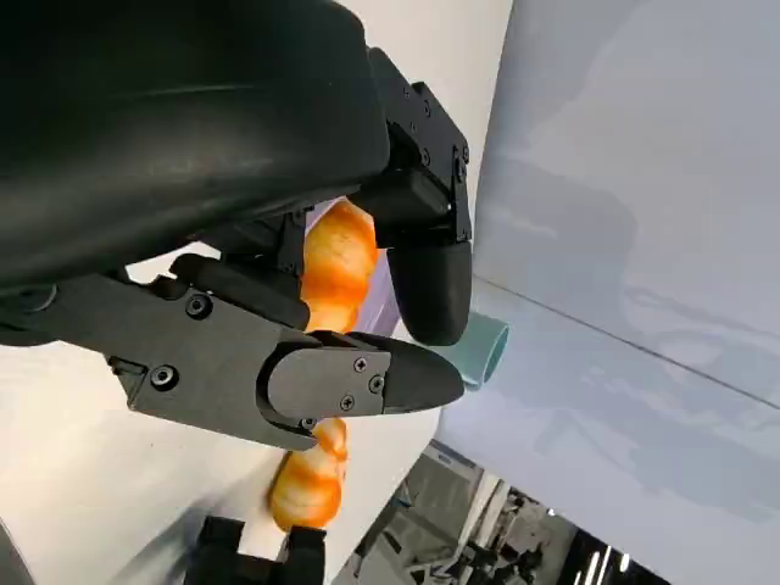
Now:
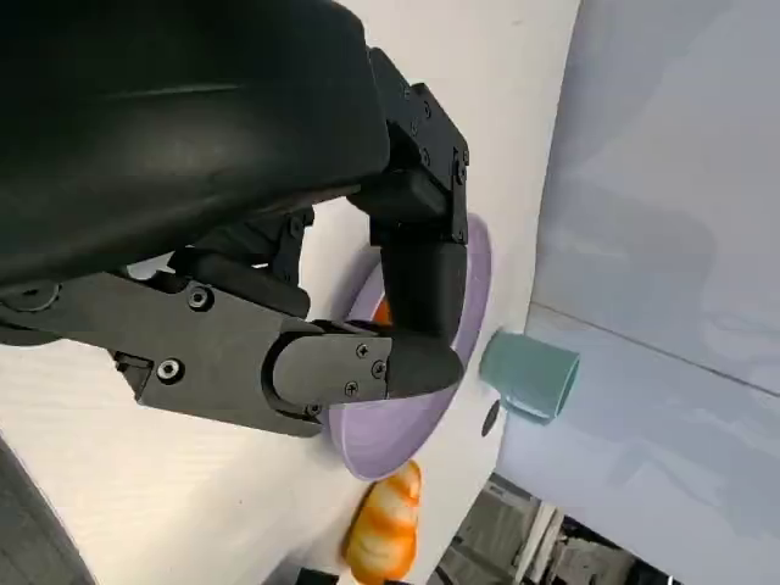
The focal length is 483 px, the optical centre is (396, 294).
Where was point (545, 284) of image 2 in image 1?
[483, 258]
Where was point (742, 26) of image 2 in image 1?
[662, 17]
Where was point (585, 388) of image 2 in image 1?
[517, 358]
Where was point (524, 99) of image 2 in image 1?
[456, 74]
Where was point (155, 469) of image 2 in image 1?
[54, 406]
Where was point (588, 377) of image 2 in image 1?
[520, 348]
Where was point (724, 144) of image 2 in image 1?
[644, 129]
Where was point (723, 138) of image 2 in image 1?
[643, 123]
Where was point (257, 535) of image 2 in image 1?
[171, 478]
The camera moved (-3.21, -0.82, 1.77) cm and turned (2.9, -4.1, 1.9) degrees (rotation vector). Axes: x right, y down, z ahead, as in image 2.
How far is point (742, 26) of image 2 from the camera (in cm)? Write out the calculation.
Same point in image 1: (662, 17)
Lens distortion: small
Corrected for the turn = (662, 17) rotated by (-2.9, 4.1, -1.9) degrees = (691, 29)
Parallax in x = 691 − 742 = -51 px
Pixels from centre = 691 − 396 = 295 px
Depth = (focal length × move right − pixels from centre × move ahead) / parallax = (483 × (-3.21) − 295 × 1.77) / (-51) = (-1550.43 − 522.15) / (-51) = -2072.58 / (-51) = 40.6 cm
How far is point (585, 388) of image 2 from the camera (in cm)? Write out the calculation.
Same point in image 1: (517, 358)
Lens distortion: small
Corrected for the turn = (517, 358) rotated by (-2.9, 4.1, -1.9) degrees = (558, 380)
Parallax in x = 558 − 585 = -27 px
Pixels from centre = 558 − 396 = 162 px
Depth = (focal length × move right − pixels from centre × move ahead) / parallax = (483 × (-3.21) − 162 × 1.77) / (-27) = (-1550.43 − 286.74) / (-27) = -1837.17 / (-27) = 68.0 cm
